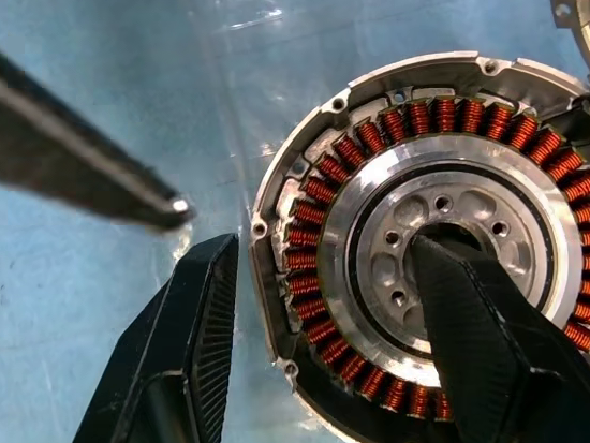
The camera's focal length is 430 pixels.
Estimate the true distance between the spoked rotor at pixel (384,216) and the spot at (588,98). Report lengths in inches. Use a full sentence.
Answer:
The vector from the spoked rotor at pixel (384,216) to the spot at (588,98) has a length of 2.0 inches.
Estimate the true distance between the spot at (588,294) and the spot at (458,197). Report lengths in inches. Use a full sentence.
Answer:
The vector from the spot at (588,294) to the spot at (458,197) has a length of 1.5 inches.
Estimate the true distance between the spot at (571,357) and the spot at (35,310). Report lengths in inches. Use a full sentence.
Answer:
The vector from the spot at (571,357) to the spot at (35,310) has a length of 5.6 inches.
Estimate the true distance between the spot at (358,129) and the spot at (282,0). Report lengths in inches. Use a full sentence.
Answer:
The vector from the spot at (358,129) to the spot at (282,0) has a length of 2.0 inches.
